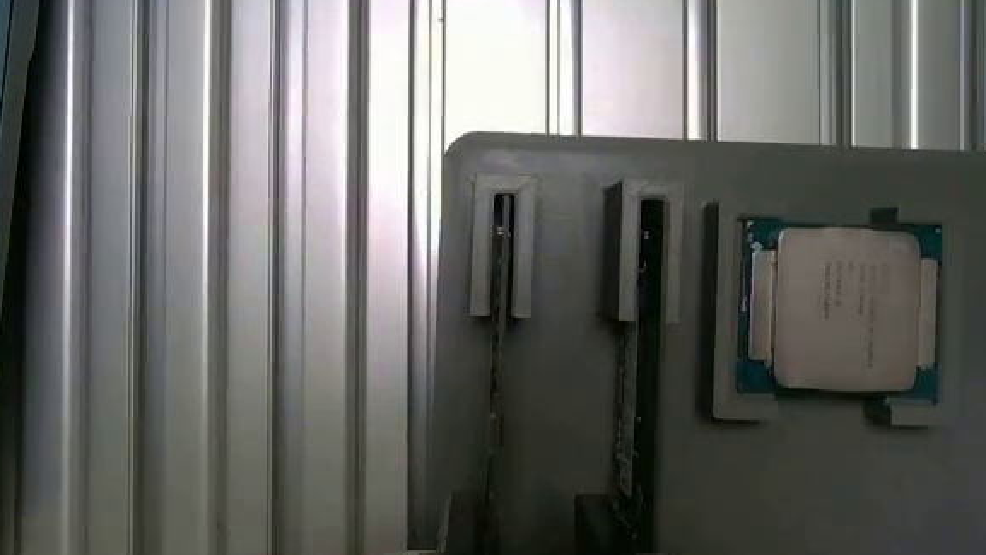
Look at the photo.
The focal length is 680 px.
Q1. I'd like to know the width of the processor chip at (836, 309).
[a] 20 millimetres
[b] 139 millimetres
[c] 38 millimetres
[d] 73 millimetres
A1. c

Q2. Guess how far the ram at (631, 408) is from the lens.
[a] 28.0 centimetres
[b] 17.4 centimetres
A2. b

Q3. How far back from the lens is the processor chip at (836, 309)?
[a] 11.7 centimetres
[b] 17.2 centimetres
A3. b

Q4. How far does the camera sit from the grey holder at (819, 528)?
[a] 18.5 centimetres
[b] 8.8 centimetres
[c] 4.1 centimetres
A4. a

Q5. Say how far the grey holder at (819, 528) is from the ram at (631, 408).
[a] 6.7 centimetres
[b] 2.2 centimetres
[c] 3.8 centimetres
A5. a

